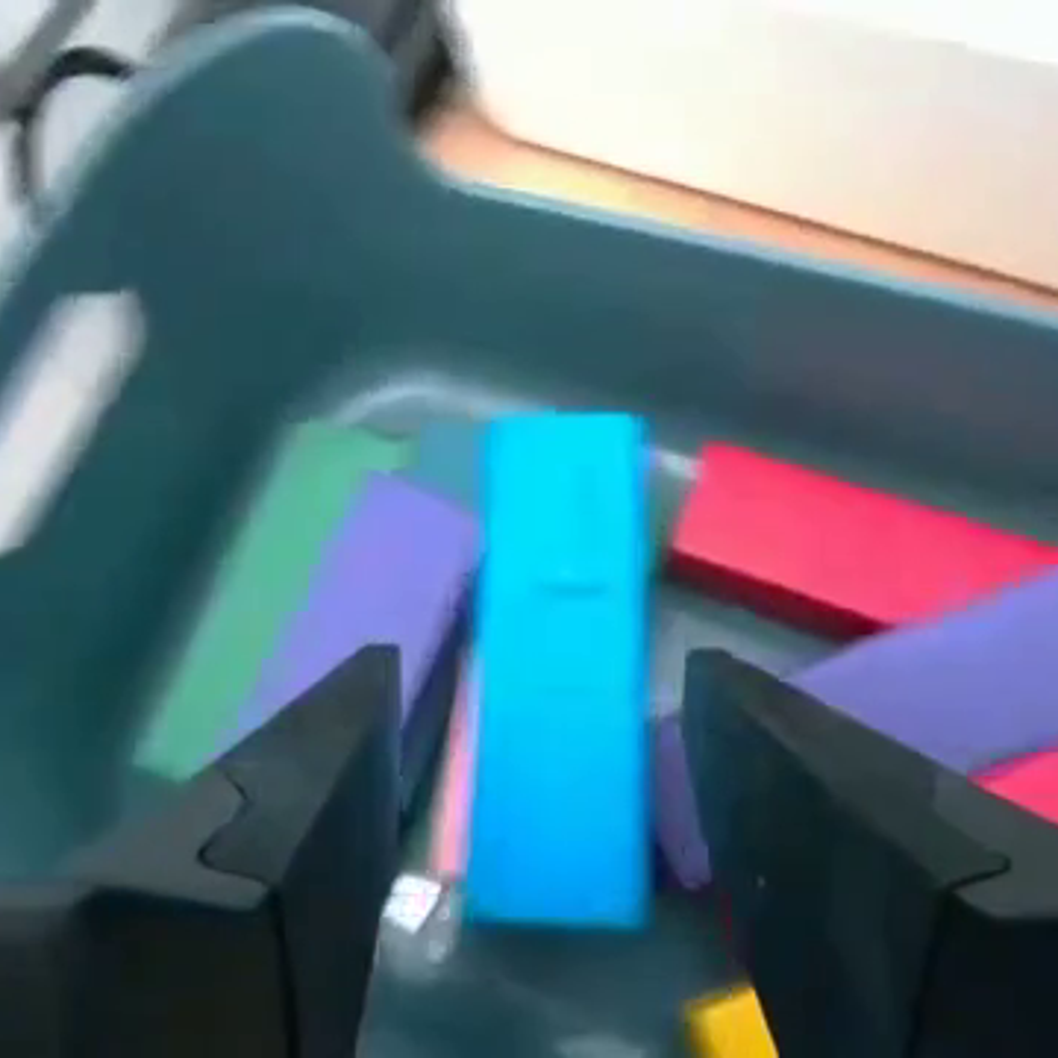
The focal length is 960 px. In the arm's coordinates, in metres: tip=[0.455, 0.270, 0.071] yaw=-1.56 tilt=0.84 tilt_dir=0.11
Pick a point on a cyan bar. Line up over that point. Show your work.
Cyan bar: pixel (565, 662)
Where the gripper would land: (549, 753)
Offset right in the picture ≈ 0.002 m
Offset up in the picture ≈ 0.013 m
Picture right, in the arm's axes = (cos(yaw), sin(yaw)) = (cos(-1.56), sin(-1.56)) = (0.011, -1.000)
Picture up, in the arm's axes = (-sin(yaw), cos(yaw)) = (1.000, 0.011)
Move = offset right · picture right + offset up · picture up = 0.002 · (0.011, -1.000) + 0.013 · (1.000, 0.011) = (0.013, -0.002) m
Goal = tip + move = (0.455, 0.270) + (0.013, -0.002) = (0.468, 0.268) m
Length of the move = √(0.013² + (-0.002)²) = 0.013 m
Lined up before the move (within 0.02 m)? 0.013 < 0.02, so yes
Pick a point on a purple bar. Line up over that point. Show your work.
Purple bar: pixel (365, 601)
Where the gripper would land: (549, 753)
Offset right in the picture ≈ -0.029 m
Offset up in the picture ≈ 0.029 m
Picture right, in the arm's axes = (cos(yaw), sin(yaw)) = (cos(-1.56), sin(-1.56)) = (0.011, -1.000)
Picture up, in the arm's axes = (-sin(yaw), cos(yaw)) = (1.000, 0.011)
Move = offset right · picture right + offset up · picture up = -0.029 · (0.011, -1.000) + 0.029 · (1.000, 0.011) = (0.029, 0.029) m
Goal = tip + move = (0.455, 0.270) + (0.029, 0.029) = (0.484, 0.299) m
Length of the move = √(0.029² + 0.029²) = 0.041 m
Lined up before the move (within 0.02 m)? 0.041 ≥ 0.02, so no
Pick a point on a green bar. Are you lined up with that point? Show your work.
Green bar: pixel (268, 559)
Where the gripper would land: (549, 753)
Offset right in the picture ≈ -0.051 m
Offset up in the picture ≈ 0.046 m
Picture right, in the arm's axes = (cos(yaw), sin(yaw)) = (cos(-1.56), sin(-1.56)) = (0.011, -1.000)
Picture up, in the arm's axes = (-sin(yaw), cos(yaw)) = (1.000, 0.011)
Move = offset right · picture right + offset up · picture up = -0.051 · (0.011, -1.000) + 0.046 · (1.000, 0.011) = (0.045, 0.052) m
Goal = tip + move = (0.455, 0.270) + (0.045, 0.052) = (0.500, 0.322) m
Length of the move = √(0.045² + 0.052²) = 0.069 m
Lined up (within 0.02 m)? 0.069 ≥ 0.02, so no
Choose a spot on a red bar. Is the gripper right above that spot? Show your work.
Red bar: pixel (847, 545)
Where the gripper would land: (549, 753)
Offset right in the picture ≈ 0.051 m
Offset up in the picture ≈ 0.041 m
Picture right, in the arm's axes = (cos(yaw), sin(yaw)) = (cos(-1.56), sin(-1.56)) = (0.011, -1.000)
Picture up, in the arm's axes = (-sin(yaw), cos(yaw)) = (1.000, 0.011)
Move = offset right · picture right + offset up · picture up = 0.051 · (0.011, -1.000) + 0.041 · (1.000, 0.011) = (0.042, -0.051) m
Goal = tip + move = (0.455, 0.270) + (0.042, -0.051) = (0.497, 0.219) m
Length of the move = √(0.042² + (-0.051)²) = 0.066 m
Lined up (within 0.02 m)? 0.066 ≥ 0.02, so no
